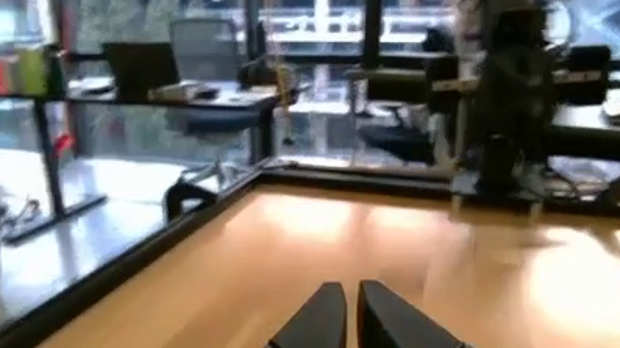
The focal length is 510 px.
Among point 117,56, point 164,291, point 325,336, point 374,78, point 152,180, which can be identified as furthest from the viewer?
point 152,180

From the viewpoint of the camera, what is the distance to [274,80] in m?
2.93

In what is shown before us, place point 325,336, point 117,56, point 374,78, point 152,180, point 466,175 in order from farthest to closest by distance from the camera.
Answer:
point 152,180, point 117,56, point 374,78, point 466,175, point 325,336

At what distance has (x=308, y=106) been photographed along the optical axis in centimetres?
341.0

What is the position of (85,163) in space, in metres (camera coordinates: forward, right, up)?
(4.251, -1.895, 0.089)

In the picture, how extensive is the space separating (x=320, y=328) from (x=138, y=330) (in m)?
0.39

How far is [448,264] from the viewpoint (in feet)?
1.80

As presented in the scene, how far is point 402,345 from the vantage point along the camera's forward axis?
74mm

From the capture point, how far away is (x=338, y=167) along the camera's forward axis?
87.0 cm

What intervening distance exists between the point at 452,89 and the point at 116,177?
3764 millimetres

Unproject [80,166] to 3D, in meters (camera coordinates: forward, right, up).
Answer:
(4.234, -1.928, 0.062)

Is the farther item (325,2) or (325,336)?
(325,2)

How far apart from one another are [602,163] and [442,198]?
36.4 centimetres

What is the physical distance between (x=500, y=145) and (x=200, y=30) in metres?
3.05

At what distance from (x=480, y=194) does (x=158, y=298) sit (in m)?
0.46

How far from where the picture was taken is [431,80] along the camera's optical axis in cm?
58.4

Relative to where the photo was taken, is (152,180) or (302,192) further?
(152,180)

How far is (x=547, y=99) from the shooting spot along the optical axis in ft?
1.78

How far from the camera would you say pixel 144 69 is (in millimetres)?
2588

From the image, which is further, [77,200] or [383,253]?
[77,200]

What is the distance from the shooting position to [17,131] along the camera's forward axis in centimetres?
393.4

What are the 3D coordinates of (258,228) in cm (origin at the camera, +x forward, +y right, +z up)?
(65.0, -6.7, -7.1)

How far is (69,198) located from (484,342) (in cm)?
366.9
